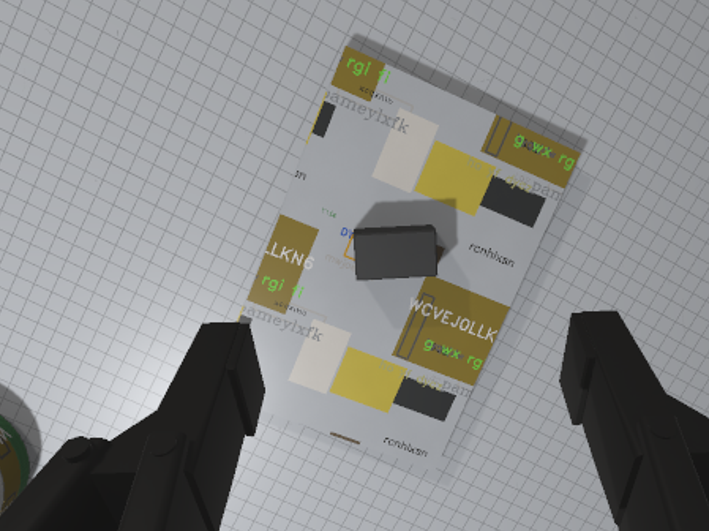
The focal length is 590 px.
Could you work out how far sideways the hand needs to shift to line up with the block (mm)?
Answer:
Left 6 millimeters
Work out how far the gripper fingertips are from the surface at (37, 26). Measure in mm.
Answer:
316 millimeters
State the distance between the gripper fingertips and the book. Measure in mm.
Answer:
220 millimeters
